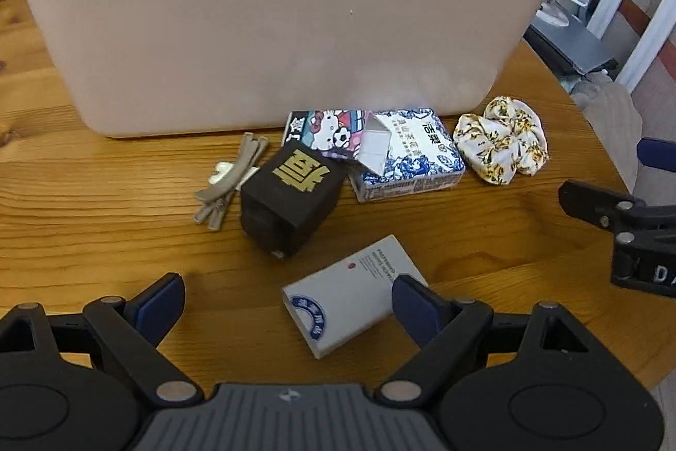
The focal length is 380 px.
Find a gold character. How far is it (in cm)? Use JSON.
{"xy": [300, 171], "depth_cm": 17.6}
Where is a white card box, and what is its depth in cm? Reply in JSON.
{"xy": [348, 297], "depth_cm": 16.1}
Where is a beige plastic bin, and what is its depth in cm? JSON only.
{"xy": [279, 22], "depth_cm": 15.5}
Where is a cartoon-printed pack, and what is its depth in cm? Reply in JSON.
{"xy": [325, 130], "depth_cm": 18.6}
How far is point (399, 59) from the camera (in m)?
0.187
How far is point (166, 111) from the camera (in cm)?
19.5
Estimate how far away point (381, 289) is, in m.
0.164
